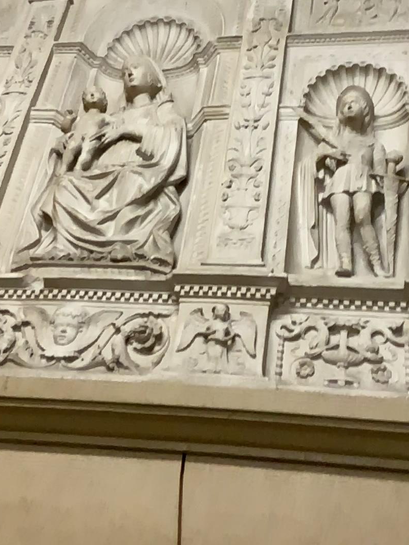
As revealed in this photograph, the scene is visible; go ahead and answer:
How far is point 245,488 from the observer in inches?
68.1

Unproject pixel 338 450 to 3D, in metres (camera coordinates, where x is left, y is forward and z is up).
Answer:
(-0.27, 1.71, -0.36)

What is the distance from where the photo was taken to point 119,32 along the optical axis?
8.88 feet

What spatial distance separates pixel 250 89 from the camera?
239cm

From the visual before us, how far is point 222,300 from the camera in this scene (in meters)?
2.00

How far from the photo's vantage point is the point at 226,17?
8.62 feet

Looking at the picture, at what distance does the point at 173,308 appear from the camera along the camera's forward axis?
2.01 meters

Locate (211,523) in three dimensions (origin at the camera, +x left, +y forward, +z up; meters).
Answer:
(-0.01, 1.71, -0.50)

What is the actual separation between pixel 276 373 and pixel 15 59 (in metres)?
1.48

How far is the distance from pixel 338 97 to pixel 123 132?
64 centimetres

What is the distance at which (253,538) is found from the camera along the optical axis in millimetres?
1678

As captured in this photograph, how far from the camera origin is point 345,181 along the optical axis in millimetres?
2178

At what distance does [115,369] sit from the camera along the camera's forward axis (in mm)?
1956

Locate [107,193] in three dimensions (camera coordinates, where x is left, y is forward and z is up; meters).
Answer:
(0.27, 2.27, 0.22)
